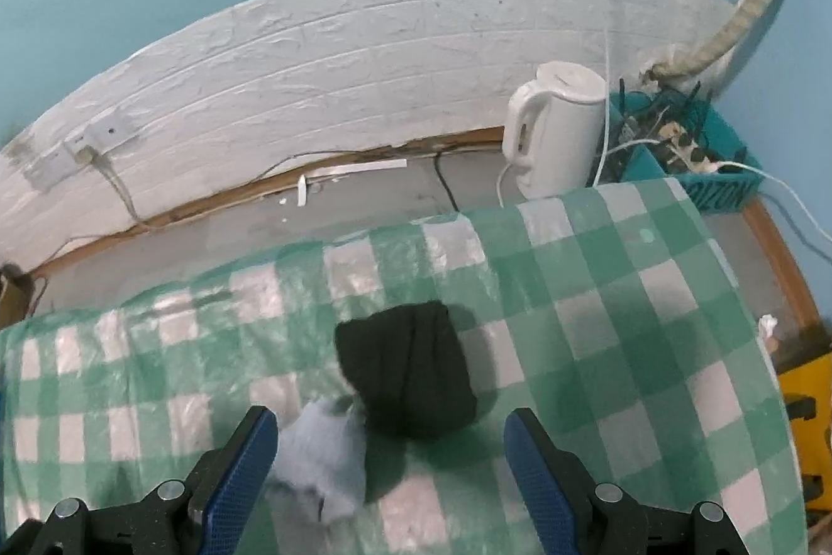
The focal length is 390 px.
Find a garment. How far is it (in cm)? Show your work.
Pixel: (401, 357)
Opposite edges: (386, 310), (426, 438)
Span in the image = sqrt((426 - 386)^2 + (438 - 310)^2) = 134 px
Physical span: about 6.2 cm
Distance from the camera = focal length * physical span / span in the image = 390 * 6.2 / 134 = 18.0 cm
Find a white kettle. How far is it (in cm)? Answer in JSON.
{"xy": [555, 113], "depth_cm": 49.6}
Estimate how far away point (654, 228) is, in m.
0.20
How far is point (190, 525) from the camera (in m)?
0.07
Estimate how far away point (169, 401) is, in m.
0.21
